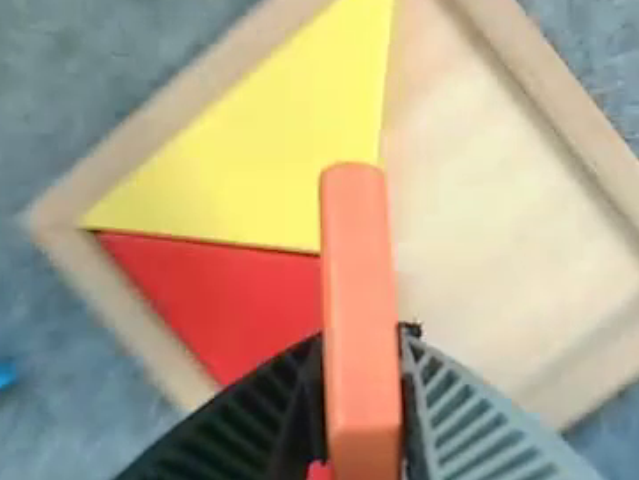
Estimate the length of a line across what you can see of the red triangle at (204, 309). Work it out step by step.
Physical size ≈ 3.0 cm
Edge pixels: (198, 360), (213, 243)
Apparent size = √((213 − 198)² + (360 − 243)²) = 118 px
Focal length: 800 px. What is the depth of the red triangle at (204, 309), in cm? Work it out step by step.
Depth = focal length × physical size ÷ apparent size = 800 × 3.0 ÷ 118 = 20.3 cm
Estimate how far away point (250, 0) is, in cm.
19.3
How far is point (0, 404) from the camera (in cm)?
21.1
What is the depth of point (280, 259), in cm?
19.2
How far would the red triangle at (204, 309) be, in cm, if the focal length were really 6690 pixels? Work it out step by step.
Depth = focal length × physical size ÷ apparent size = 6690 × 3.0 ÷ 118 = 170.1 cm
